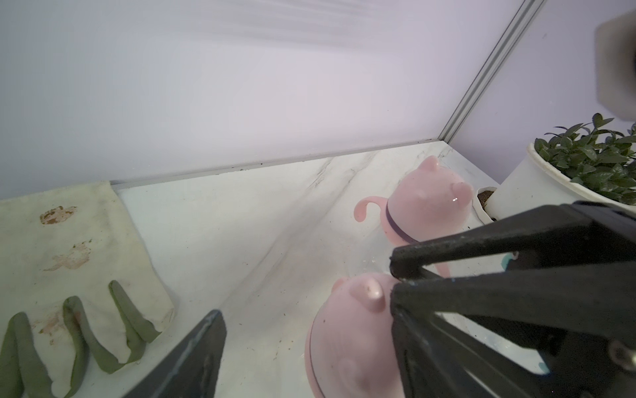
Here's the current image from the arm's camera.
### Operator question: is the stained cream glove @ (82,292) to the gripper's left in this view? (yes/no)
Yes

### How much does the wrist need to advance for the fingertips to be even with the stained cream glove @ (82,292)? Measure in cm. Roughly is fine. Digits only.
11

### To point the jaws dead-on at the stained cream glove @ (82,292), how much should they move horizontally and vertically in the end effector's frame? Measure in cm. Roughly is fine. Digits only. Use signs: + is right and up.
-24, -10

